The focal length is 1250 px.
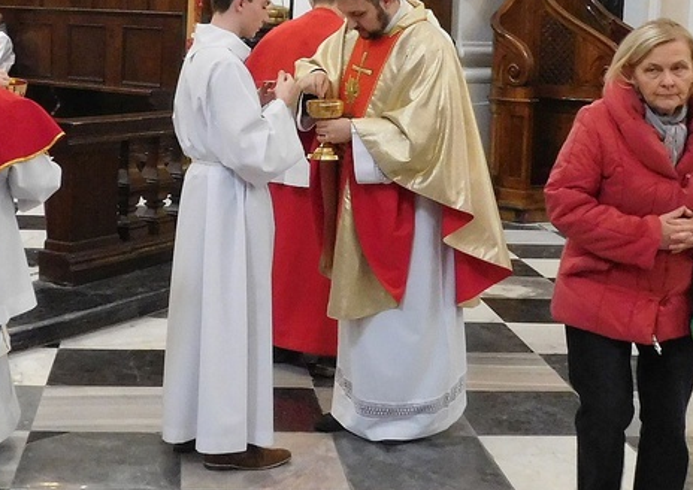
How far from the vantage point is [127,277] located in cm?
628

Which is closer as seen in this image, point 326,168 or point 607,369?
point 607,369

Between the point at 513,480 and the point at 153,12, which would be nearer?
the point at 513,480

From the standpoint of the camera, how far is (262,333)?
3.88 m

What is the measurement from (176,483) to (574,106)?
587cm

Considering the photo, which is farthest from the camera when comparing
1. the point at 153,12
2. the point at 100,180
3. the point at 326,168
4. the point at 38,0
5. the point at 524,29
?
the point at 38,0

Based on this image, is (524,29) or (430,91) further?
(524,29)

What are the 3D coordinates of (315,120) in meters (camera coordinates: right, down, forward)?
(-0.10, -0.42, 4.18)

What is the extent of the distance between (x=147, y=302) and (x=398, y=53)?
2.25 meters

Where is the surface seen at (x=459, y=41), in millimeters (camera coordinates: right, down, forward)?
(860, -1555, 9562)

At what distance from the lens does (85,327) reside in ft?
18.2

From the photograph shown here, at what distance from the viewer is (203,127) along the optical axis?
3.75 m

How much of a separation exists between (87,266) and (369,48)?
2406 millimetres

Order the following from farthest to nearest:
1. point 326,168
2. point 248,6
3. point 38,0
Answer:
1. point 38,0
2. point 326,168
3. point 248,6

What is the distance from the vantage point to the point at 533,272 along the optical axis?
733 cm

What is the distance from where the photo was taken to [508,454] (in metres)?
4.22

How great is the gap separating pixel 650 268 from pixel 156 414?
81.4 inches

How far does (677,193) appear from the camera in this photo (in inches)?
122

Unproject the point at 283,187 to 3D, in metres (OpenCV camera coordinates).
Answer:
(-0.26, -0.24, 5.14)

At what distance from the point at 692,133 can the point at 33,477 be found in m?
2.17

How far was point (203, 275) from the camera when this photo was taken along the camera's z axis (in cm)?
380

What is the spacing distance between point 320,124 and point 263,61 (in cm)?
110

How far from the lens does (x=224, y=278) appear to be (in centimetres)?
380
